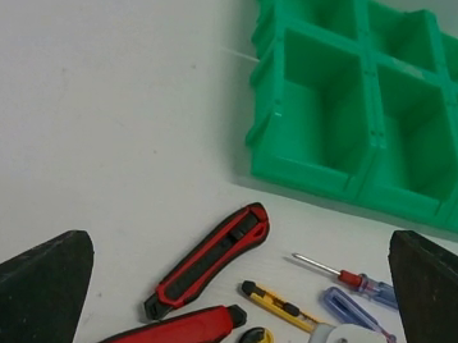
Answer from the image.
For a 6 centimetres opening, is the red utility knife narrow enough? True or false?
True

